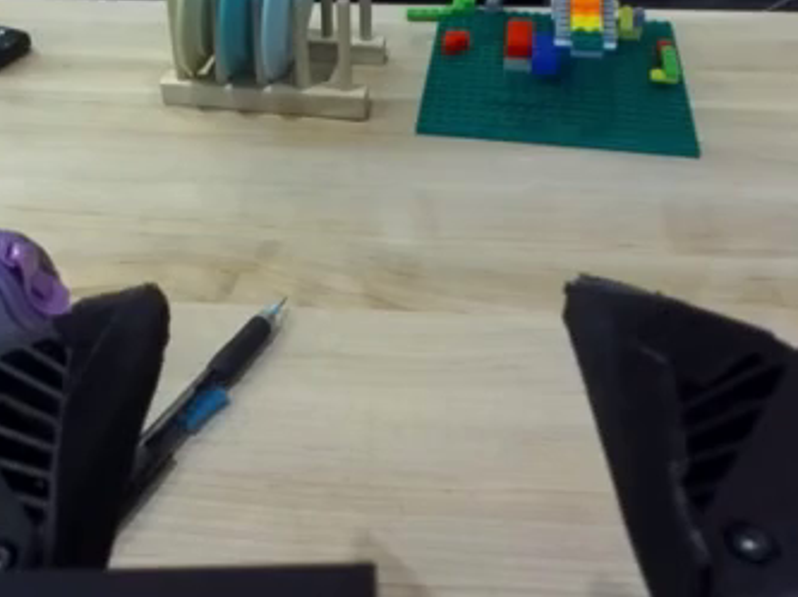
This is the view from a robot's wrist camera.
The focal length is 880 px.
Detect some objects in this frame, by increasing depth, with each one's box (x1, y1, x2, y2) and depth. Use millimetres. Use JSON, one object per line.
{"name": "black pen", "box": [125, 300, 285, 518], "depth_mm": 338}
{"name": "green lego baseplate", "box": [417, 12, 700, 158], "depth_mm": 531}

